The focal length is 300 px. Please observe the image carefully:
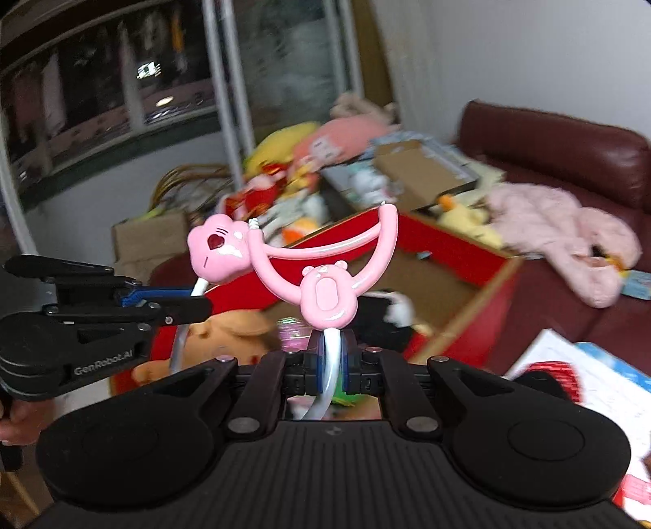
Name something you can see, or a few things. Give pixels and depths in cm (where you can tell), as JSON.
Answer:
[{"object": "pink bear-shaped junction", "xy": [327, 299], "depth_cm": 12.2}, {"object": "toy stethoscope", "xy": [325, 260]}]

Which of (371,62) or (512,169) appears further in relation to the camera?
(371,62)

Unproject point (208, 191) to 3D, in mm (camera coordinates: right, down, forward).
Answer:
(-754, -427, 1682)

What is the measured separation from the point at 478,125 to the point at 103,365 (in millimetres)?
1492

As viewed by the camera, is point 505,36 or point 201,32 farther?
point 201,32

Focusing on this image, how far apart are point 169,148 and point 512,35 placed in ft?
8.71

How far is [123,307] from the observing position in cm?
13.4

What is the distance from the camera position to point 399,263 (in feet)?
1.80

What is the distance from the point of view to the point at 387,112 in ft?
4.63

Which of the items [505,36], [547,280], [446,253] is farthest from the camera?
[505,36]

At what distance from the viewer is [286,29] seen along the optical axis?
1.33 meters

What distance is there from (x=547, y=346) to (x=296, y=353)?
1.902 ft

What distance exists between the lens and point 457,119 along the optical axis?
4.861ft

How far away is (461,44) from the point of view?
1.21 m

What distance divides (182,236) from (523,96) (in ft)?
5.56

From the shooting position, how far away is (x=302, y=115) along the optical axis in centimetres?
170.4

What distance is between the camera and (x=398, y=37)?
1.28 metres

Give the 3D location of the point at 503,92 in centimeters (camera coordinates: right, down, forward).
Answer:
(84.1, -84.8, 116.7)
